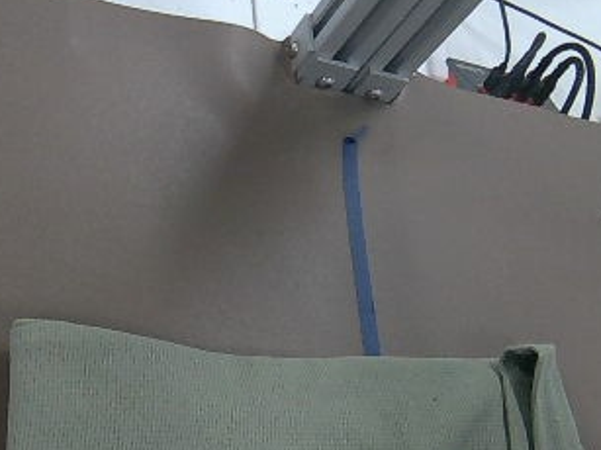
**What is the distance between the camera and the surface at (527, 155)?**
roughly 59.8cm

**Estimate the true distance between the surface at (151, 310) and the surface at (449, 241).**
roughly 19.1cm

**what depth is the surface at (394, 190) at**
roughly 52.7cm

